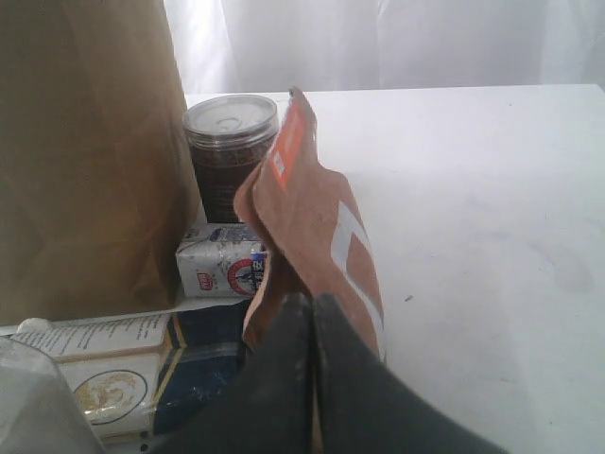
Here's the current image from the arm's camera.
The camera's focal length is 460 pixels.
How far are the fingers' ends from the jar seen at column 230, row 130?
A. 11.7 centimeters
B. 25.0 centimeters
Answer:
B.
